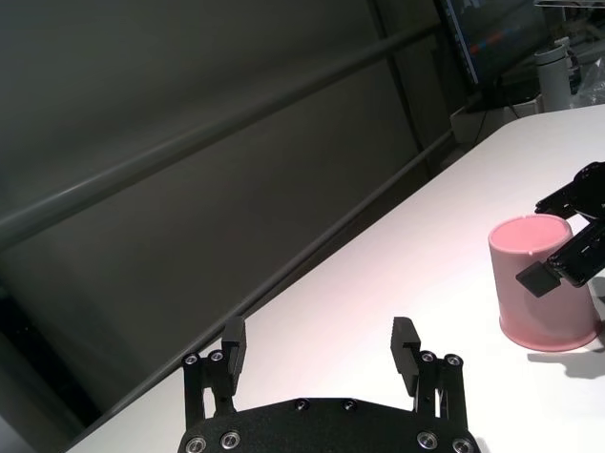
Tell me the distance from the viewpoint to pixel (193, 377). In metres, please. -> 0.136
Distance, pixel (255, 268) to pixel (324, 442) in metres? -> 0.949
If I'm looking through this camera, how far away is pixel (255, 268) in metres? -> 1.033
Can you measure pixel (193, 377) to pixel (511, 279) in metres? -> 0.229
